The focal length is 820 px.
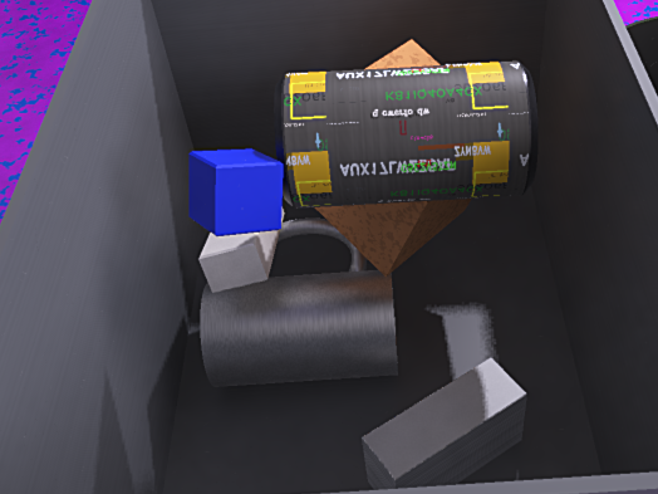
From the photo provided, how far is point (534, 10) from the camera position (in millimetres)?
524

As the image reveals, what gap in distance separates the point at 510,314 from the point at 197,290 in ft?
0.715

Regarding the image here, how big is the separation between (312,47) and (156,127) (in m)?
0.116

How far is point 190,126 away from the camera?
59.4 cm

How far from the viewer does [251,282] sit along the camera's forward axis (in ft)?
1.468

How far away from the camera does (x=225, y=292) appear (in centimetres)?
48.8

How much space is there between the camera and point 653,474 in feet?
0.703

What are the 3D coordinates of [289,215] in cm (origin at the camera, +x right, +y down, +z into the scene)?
(-3.0, -2.4, 62.6)

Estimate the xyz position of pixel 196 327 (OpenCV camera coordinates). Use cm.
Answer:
(-8.9, 5.4, 55.7)

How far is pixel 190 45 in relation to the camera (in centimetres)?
54.8

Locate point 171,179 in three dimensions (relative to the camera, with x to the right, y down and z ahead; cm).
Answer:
(-10.2, -4.4, 54.1)

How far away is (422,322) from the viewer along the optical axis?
21.18 inches

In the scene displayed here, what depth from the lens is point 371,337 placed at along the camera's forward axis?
0.468 metres

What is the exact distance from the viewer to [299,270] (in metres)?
0.583
